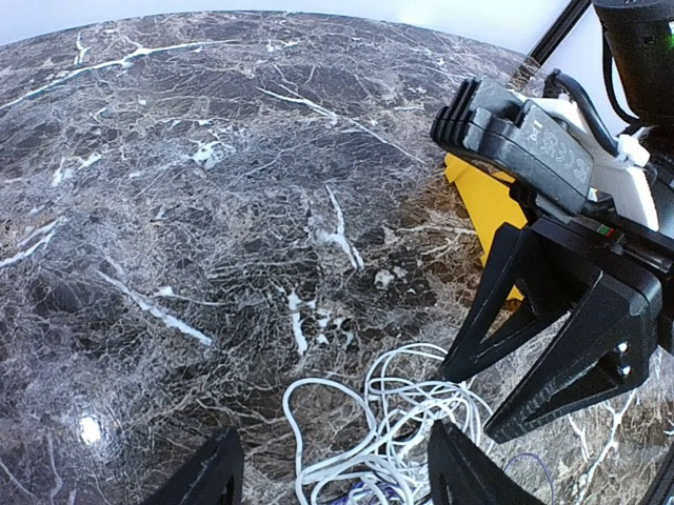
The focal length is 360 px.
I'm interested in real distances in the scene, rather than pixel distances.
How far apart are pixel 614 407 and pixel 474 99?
0.357 meters

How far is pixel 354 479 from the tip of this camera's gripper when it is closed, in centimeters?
11.8

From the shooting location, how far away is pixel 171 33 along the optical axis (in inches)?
12.41

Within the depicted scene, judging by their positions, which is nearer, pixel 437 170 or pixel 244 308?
pixel 244 308

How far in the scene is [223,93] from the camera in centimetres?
29.0

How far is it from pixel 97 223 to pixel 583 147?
0.854 ft

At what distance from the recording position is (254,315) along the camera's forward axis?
21.2 cm

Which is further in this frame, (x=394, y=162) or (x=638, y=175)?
(x=394, y=162)

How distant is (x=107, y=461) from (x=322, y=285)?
0.559ft

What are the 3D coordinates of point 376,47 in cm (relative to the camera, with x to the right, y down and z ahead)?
(6.1, -26.0, 40.3)

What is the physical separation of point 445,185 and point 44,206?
0.328 metres

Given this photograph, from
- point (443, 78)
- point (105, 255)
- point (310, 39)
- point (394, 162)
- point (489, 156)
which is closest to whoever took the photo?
point (489, 156)

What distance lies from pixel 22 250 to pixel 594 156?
0.306 m

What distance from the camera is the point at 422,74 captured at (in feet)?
1.321

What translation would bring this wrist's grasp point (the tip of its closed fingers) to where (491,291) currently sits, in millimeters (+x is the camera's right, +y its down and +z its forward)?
(73, -36, 63)

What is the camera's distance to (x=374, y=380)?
8.23 inches

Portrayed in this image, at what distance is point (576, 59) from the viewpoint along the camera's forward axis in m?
0.592

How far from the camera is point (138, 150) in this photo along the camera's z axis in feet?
0.785

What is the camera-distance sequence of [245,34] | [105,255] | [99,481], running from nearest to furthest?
[99,481]
[105,255]
[245,34]

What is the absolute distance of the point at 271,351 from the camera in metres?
0.204

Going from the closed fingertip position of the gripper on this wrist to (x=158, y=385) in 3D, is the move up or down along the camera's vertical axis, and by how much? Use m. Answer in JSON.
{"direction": "down", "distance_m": 0.019}

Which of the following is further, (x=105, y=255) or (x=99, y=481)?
(x=105, y=255)

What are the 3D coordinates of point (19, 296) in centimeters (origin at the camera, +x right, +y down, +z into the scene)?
(-19.3, 2.6, 16.8)

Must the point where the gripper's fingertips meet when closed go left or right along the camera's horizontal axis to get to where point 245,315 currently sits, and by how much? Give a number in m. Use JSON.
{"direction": "left", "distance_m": 0.052}

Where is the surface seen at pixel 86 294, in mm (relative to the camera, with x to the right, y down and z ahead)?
(-146, 24, 184)

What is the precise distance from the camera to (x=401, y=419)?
0.206 metres

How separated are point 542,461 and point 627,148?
0.800ft
